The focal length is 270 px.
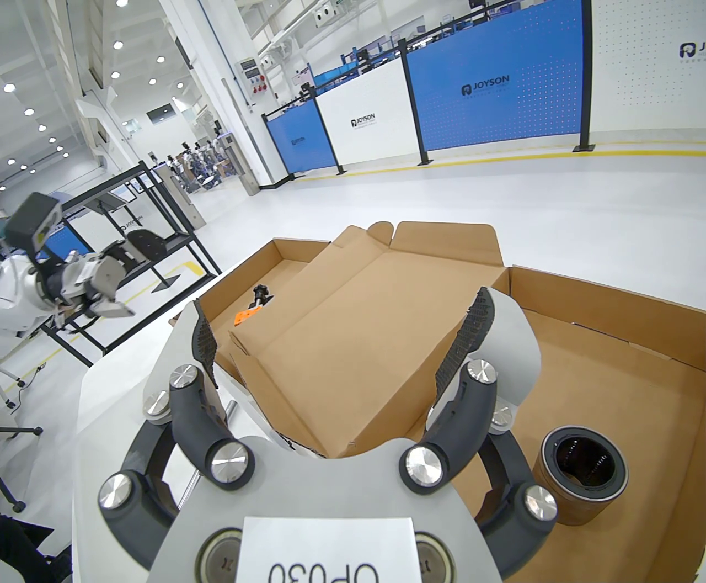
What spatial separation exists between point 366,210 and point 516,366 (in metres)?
2.465

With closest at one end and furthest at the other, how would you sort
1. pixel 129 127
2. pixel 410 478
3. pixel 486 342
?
pixel 410 478 → pixel 486 342 → pixel 129 127

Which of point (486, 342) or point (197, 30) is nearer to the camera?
point (486, 342)

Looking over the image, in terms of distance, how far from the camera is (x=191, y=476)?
1.116 feet

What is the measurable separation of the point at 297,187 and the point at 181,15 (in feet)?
9.241

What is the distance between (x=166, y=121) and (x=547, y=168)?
6534 millimetres

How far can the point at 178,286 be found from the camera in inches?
112.23

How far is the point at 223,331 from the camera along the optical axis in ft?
1.853

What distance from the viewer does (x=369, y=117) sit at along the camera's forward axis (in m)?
2.973

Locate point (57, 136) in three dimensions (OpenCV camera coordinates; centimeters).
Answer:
(-558.6, -300.5, 500.1)

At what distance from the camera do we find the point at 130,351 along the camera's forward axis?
0.651 metres

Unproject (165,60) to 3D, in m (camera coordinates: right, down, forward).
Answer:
(-3.406, -4.494, 5.056)

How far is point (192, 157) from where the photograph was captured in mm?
5219

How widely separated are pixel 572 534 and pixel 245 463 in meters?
0.282

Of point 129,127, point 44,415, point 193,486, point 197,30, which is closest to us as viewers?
point 193,486

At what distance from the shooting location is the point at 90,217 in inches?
124.43

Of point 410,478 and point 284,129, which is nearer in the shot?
point 410,478

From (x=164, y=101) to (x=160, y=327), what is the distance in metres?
6.743

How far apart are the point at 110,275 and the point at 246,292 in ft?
1.011

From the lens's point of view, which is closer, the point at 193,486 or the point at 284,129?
the point at 193,486

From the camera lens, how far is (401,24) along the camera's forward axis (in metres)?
3.510

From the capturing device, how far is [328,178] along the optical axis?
374.8cm

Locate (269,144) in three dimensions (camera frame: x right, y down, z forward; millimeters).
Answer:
(-1118, -2313, 4373)
